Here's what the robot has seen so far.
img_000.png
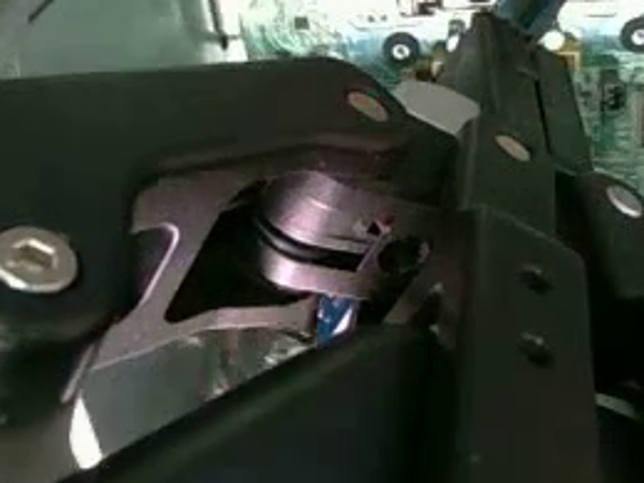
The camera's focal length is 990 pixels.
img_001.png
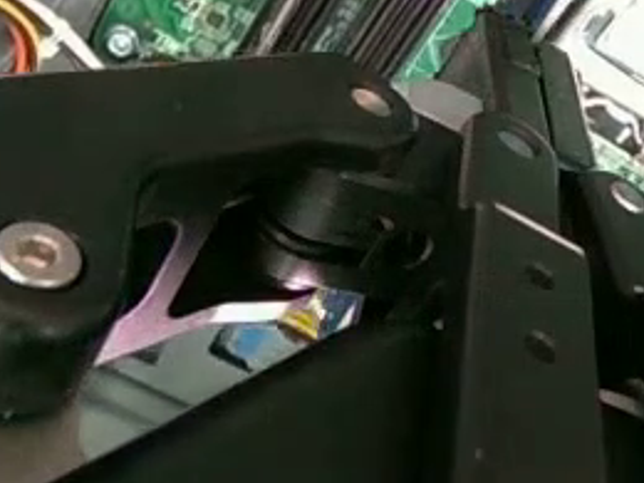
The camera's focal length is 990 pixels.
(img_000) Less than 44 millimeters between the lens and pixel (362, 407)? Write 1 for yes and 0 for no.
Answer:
0
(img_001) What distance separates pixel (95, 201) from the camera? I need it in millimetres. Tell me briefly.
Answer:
Estimated at 85 millimeters.
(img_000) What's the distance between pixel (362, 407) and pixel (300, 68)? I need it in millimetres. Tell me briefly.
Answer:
Around 49 millimeters, point to point.
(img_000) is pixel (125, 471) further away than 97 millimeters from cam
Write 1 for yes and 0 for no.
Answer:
0
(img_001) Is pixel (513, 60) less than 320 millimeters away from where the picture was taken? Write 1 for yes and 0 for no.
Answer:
1
